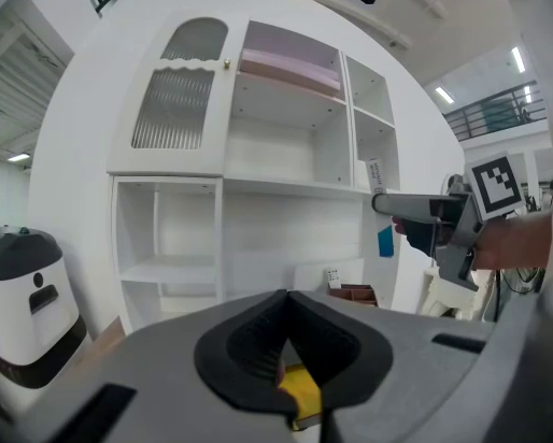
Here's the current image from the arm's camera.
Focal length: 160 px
Need the camera-distance difference: point column 339, row 233 minus point column 208, row 320. In centimetres, please.
around 71.3 cm
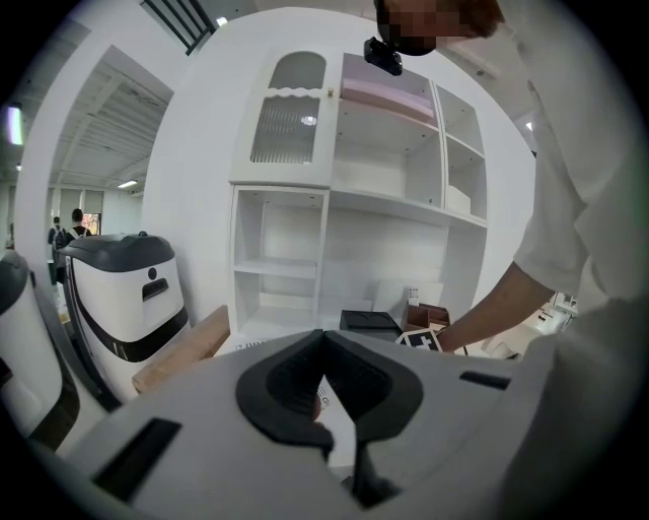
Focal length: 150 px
Need the camera-distance difference: point column 307, row 309 minus point column 276, row 152. In centimetres, please.
around 32.8 cm
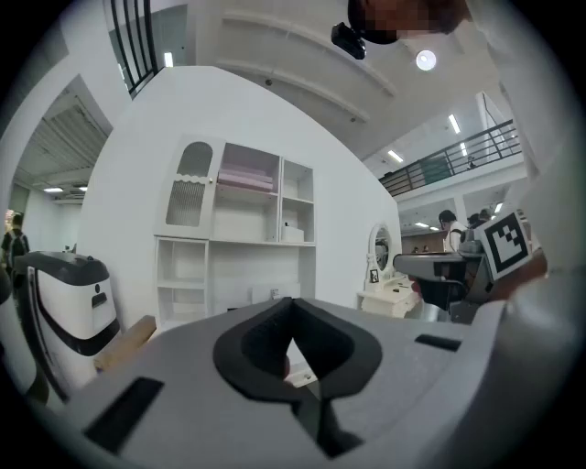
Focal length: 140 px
Need the camera-distance difference: point column 320, row 145 minus point column 179, row 316. In centimetres, please.
around 83.0 cm
